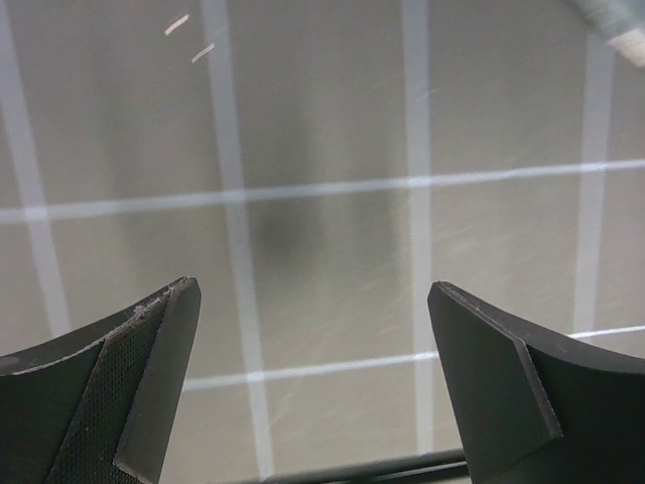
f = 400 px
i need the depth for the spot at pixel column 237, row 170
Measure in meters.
about 0.213 meters
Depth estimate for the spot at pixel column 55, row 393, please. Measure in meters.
about 0.068 meters
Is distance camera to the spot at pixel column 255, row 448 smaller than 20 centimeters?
no
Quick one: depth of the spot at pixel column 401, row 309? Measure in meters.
about 0.239 meters
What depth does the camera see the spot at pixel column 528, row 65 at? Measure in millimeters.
about 220 millimeters
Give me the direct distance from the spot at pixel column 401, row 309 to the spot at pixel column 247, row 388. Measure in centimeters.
about 10.4 centimeters
